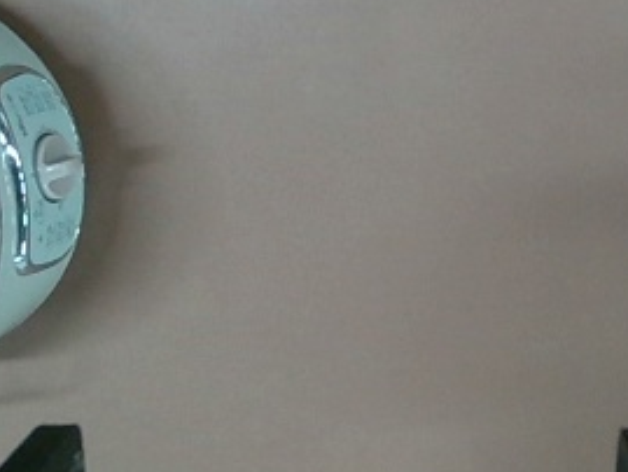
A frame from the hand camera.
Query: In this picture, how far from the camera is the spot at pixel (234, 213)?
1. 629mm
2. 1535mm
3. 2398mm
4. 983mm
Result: 1.
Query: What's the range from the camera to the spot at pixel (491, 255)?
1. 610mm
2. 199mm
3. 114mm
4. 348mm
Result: 1.
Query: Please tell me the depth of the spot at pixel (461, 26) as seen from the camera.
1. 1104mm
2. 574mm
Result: 2.
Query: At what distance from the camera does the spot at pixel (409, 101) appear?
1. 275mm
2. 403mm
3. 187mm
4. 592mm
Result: 4.
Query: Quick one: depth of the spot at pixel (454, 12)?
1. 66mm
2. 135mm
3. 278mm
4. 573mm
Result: 4.
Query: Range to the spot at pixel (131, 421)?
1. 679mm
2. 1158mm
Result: 1.
